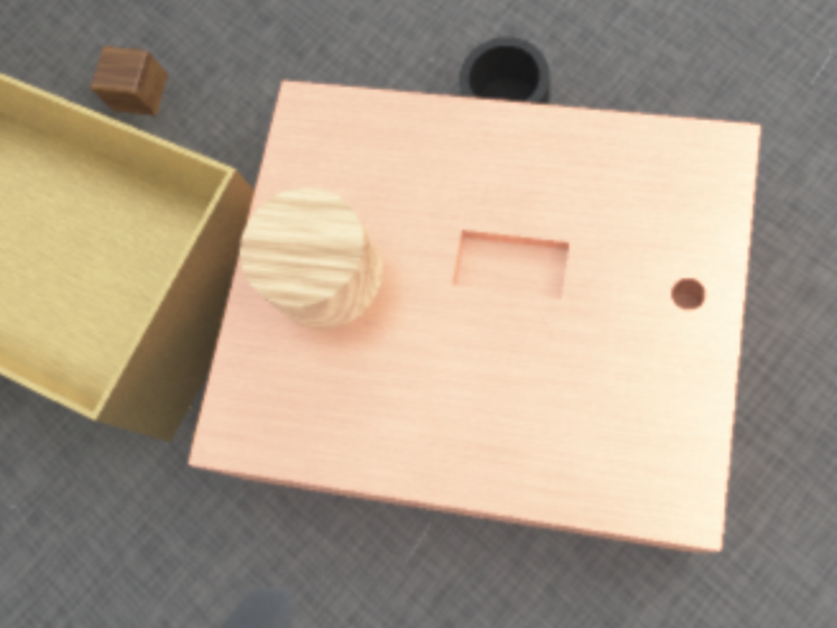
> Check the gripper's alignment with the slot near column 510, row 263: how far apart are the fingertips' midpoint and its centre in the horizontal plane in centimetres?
12 cm
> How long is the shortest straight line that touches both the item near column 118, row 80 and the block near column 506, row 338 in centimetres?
9 cm
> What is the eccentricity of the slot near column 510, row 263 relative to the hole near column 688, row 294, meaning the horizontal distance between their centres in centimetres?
7 cm
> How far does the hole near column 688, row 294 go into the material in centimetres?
2 cm
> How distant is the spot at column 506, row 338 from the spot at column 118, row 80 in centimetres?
25 cm
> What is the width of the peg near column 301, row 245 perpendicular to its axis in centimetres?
5 cm
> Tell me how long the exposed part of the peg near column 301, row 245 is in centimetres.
3 cm
